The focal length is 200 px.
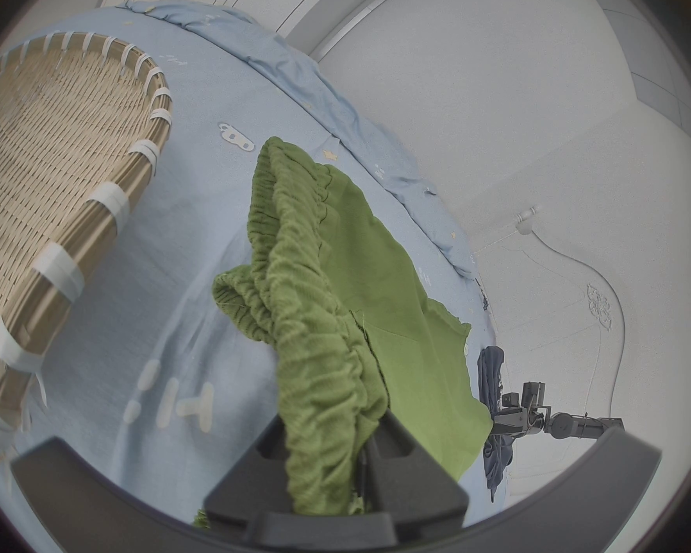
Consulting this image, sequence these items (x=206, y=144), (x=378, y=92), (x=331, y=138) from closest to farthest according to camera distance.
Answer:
(x=206, y=144) < (x=331, y=138) < (x=378, y=92)

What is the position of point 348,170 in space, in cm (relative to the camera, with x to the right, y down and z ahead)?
(0.7, -20.3, 36.3)

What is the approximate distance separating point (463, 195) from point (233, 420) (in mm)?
1939

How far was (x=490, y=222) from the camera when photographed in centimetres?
123.4

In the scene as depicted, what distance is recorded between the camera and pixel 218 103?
17.9cm

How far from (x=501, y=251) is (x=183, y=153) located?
1.41 metres

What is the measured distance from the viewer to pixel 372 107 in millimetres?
1115

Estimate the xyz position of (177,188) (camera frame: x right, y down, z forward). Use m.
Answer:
(-0.124, -0.065, 0.113)

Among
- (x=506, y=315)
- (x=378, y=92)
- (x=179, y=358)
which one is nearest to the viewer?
(x=179, y=358)

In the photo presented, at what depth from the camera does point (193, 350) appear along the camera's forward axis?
89 millimetres

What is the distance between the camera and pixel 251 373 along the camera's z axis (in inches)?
4.28

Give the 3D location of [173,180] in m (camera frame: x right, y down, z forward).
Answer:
(-0.128, -0.073, 0.113)

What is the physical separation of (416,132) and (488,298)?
1183 mm

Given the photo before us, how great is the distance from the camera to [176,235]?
10.4 cm

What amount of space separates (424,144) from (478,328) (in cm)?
128.9

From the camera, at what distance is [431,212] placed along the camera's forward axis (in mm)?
593

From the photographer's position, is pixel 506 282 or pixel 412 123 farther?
pixel 412 123

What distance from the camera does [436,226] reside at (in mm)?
607

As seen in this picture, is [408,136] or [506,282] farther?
[408,136]

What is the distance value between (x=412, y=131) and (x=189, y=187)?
155.8cm

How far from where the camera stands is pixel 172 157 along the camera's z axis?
116mm

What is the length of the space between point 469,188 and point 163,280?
192.6 cm

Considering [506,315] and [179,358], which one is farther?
[506,315]
